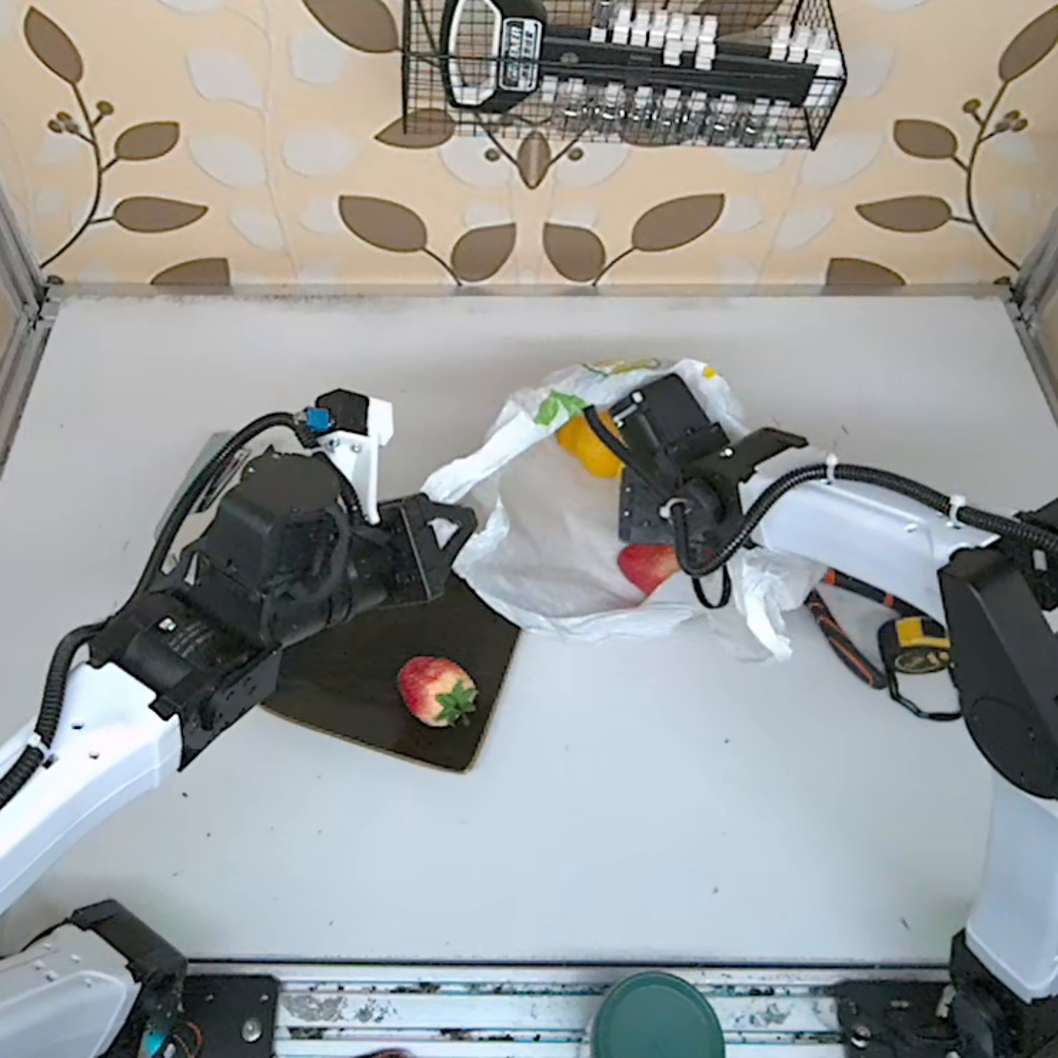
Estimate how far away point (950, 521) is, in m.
0.565
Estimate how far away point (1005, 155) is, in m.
1.117
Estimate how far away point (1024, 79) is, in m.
1.045
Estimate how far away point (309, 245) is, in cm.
122.5
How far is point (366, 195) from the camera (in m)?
1.157
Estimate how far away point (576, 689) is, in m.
0.921
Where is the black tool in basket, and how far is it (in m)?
(496, 52), 0.862 m
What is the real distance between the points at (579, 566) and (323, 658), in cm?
25.8
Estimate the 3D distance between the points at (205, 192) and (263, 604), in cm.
69.3
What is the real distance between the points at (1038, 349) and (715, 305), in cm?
38.4
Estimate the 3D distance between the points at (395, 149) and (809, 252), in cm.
49.3
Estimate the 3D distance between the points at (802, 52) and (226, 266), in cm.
69.6
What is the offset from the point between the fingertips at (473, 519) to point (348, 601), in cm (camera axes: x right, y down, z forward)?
-7.9, 3.7, -11.6
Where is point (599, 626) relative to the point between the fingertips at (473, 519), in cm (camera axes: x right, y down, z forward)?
10.4, 10.0, 10.1
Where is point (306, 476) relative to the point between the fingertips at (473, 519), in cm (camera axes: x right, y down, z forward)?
-9.6, -4.4, -17.1
